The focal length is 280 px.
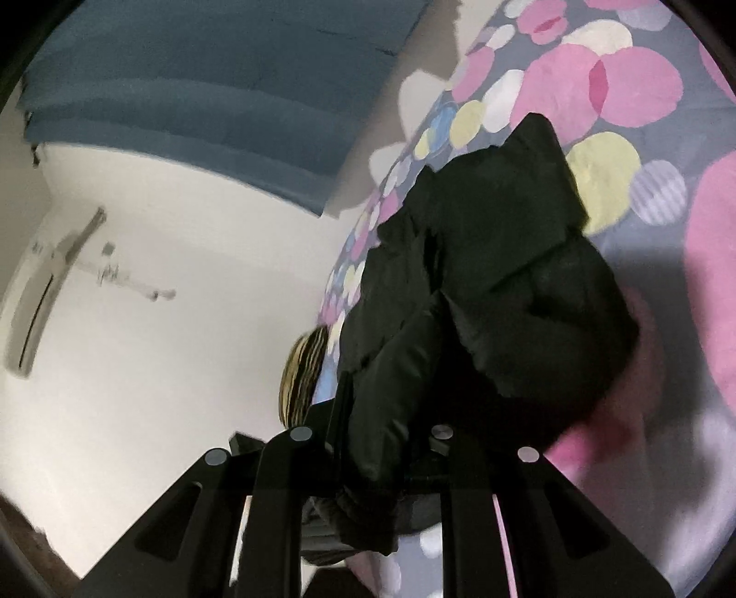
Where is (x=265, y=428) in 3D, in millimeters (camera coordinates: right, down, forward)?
(-494, 537, 1156)

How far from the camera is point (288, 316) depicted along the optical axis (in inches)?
53.74

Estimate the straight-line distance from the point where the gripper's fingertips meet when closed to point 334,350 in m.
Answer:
0.679

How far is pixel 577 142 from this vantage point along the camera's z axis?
0.172 metres

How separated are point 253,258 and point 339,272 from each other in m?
0.557

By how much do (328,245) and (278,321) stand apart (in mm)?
445

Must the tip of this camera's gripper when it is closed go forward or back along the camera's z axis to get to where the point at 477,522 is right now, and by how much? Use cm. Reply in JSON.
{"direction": "back", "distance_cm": 8.3}

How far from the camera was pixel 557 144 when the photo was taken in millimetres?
183

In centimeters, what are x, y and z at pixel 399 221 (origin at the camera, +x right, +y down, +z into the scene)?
(5.0, -16.7, 51.3)

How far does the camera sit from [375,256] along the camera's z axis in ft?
1.842

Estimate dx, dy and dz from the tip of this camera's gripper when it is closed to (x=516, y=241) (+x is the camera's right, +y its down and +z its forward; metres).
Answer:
(0.114, -0.092, 0.073)

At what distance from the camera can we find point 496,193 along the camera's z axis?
0.812 ft

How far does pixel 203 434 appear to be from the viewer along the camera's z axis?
3.375 ft

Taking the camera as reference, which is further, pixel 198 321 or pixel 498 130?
pixel 198 321

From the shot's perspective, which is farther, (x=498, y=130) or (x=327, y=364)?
(x=327, y=364)

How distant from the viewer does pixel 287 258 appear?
4.305 ft

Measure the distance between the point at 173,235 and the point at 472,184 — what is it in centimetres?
145.3

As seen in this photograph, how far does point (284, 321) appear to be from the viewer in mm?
1352

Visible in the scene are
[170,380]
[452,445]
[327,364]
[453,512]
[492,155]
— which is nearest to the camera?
[453,512]

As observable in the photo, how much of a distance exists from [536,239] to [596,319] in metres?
0.078

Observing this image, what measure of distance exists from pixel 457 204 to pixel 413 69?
558mm

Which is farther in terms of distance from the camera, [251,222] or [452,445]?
[251,222]

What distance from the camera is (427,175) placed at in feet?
1.369

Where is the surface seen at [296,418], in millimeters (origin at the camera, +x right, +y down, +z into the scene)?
(-254, 358, 876)

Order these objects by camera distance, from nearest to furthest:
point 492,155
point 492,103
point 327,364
point 492,155 < point 492,103 < point 327,364

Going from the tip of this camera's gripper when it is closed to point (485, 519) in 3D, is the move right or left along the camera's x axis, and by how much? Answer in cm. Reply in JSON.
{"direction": "right", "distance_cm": 2.4}

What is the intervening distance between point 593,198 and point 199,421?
1423mm
